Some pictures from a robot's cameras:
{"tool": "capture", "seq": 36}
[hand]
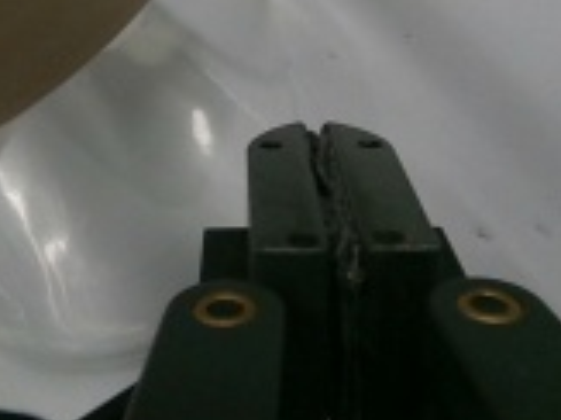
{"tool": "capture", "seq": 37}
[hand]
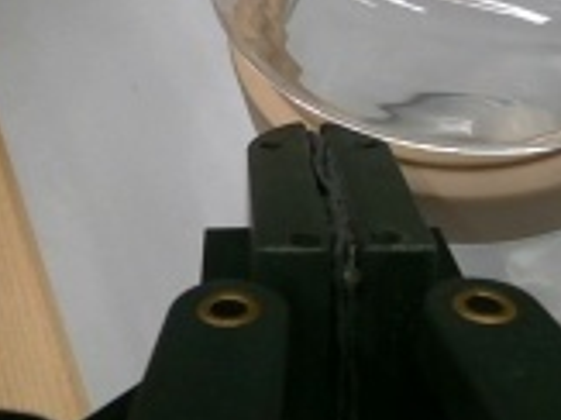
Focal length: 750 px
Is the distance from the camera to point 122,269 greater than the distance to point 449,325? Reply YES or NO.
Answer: YES
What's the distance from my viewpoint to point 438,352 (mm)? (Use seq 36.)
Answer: 68 mm
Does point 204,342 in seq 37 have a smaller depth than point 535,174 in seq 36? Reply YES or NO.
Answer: YES
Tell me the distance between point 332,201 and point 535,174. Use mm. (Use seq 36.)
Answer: 64 mm
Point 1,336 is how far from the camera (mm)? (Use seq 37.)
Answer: 225 mm
